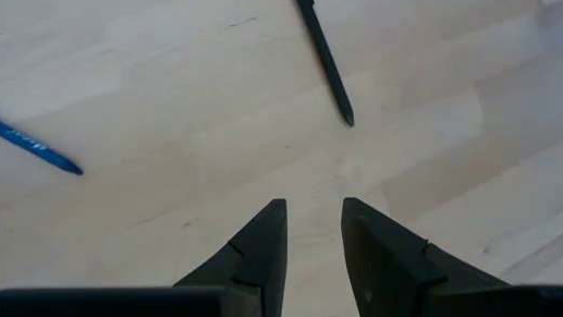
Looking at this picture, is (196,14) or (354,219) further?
(196,14)

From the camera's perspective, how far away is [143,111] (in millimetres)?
249

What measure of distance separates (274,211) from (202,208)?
0.593 ft

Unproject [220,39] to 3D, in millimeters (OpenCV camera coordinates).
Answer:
(-46, -89, 264)

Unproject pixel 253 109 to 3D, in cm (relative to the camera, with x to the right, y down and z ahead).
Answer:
(-2.2, -3.8, 27.3)

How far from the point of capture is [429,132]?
12.78 inches

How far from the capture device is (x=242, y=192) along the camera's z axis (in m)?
0.273

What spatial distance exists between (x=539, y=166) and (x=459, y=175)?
4.23 inches

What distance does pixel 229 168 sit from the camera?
0.883ft

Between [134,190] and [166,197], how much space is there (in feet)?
0.073

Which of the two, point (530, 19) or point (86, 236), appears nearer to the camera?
point (86, 236)

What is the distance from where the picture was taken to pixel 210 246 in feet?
0.874

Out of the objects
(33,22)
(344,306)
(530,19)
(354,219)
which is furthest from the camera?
(530,19)

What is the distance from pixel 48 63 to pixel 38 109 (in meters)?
0.031

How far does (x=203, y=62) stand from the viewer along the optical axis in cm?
26.1

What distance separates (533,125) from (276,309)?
394 millimetres

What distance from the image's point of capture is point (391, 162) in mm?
313

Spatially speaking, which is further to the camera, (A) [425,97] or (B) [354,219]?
(A) [425,97]

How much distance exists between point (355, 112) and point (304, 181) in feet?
0.242

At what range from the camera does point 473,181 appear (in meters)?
0.342

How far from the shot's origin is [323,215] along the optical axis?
294 millimetres

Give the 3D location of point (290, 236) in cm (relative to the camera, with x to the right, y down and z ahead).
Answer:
(0.7, 6.3, 28.6)

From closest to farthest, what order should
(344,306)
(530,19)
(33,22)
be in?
(33,22), (344,306), (530,19)
